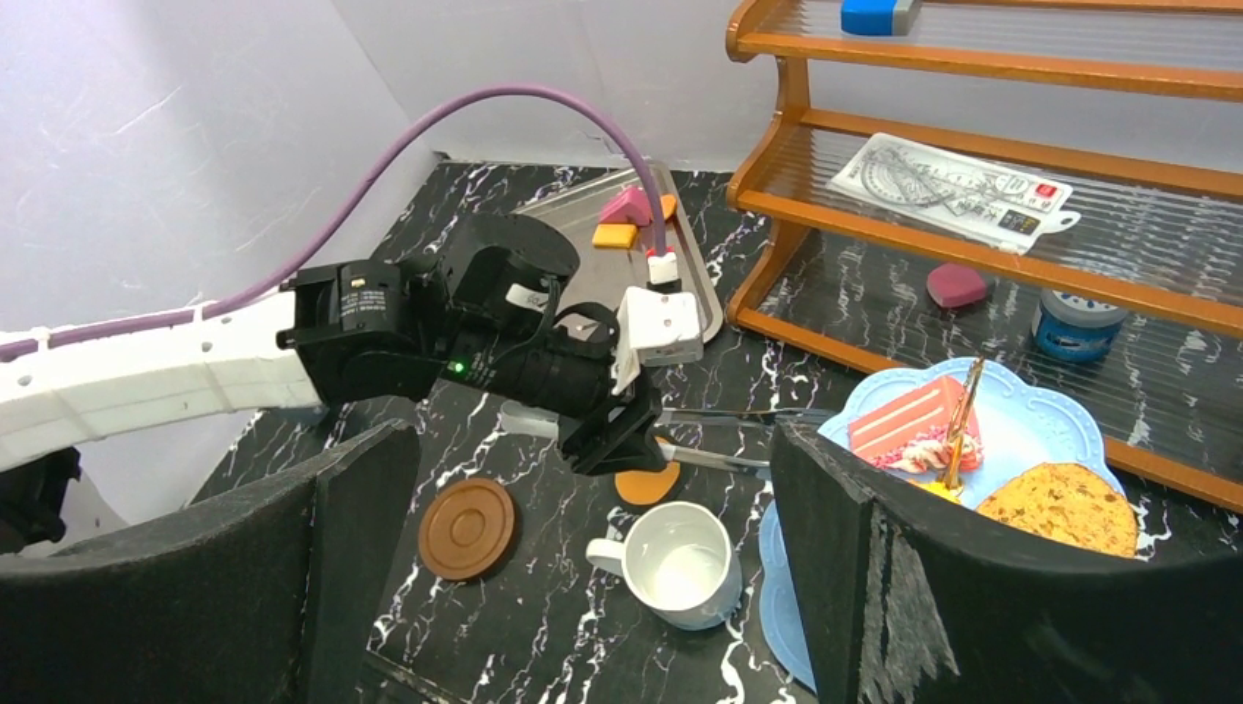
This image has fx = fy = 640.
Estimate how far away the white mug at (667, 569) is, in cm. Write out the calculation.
True size ≈ 8.9 cm
Edges: (642, 602), (710, 514)
Size in the image = √((710 - 642)² + (602 - 514)²) = 111 px
Distance from the camera = focal length · true size / size in the image = 640 · 8.9 / 111 = 51.3 cm
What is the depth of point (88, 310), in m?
0.730
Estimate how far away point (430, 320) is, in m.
0.386
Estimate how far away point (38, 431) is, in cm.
33.5
